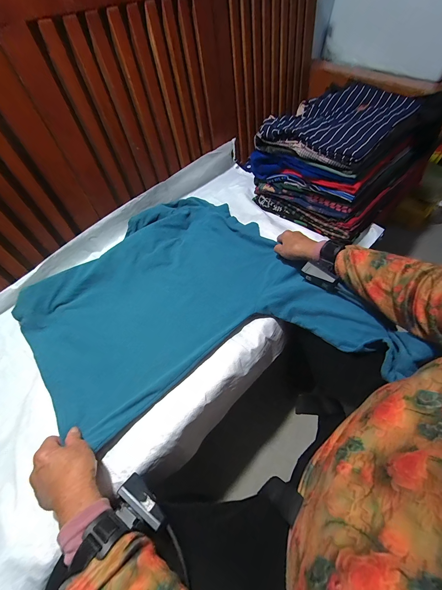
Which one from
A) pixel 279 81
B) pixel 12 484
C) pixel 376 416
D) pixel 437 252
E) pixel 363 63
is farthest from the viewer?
pixel 437 252

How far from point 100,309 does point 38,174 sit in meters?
0.30

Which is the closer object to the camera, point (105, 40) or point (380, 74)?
point (105, 40)

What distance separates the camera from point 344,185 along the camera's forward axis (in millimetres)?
573

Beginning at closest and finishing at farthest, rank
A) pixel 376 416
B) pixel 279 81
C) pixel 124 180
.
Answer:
pixel 376 416, pixel 124 180, pixel 279 81

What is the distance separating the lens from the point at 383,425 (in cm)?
23.1

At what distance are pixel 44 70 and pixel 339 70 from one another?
971 millimetres

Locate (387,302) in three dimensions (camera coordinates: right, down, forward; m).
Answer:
(0.264, 0.012, 0.390)

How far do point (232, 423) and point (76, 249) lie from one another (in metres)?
0.71

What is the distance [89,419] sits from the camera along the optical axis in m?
0.41

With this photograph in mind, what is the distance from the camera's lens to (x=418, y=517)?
0.16 m

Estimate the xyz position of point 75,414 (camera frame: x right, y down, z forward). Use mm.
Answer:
(-246, 203, 417)

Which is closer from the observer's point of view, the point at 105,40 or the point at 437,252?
the point at 105,40

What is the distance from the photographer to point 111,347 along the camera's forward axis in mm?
509

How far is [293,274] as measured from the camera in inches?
21.61

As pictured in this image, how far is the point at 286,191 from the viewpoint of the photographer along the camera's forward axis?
0.68 meters

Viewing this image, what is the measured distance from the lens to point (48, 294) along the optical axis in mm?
547

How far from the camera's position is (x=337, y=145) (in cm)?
55.5

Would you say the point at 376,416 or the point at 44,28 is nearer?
the point at 376,416

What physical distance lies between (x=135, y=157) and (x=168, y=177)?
0.370 feet

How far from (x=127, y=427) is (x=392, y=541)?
1.225 feet

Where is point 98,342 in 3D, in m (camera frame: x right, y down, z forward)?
(-0.257, 0.100, 0.517)

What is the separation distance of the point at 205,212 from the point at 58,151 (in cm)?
36.6
